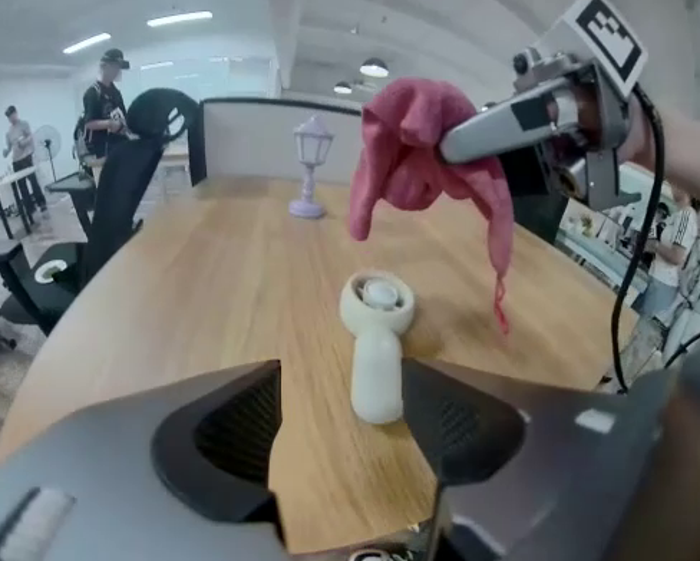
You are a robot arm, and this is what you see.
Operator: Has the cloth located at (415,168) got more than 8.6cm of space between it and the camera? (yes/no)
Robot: yes
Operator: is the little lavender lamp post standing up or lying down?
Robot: standing upright
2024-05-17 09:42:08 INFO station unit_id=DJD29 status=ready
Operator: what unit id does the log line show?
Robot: the unit id is DJD29.
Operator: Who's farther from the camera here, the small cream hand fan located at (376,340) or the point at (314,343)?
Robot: the point at (314,343)
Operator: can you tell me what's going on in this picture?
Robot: a gripper's open jaws reach over a wooden table toward a small pale object while another gripper holds up some pink fabric, with a small lantern ornament, a chair and a few people in the background.
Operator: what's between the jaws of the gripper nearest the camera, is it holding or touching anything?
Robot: its jaws are open around the handle of a small cream fan-like object, but it doesn't look like it's gripping it yet.
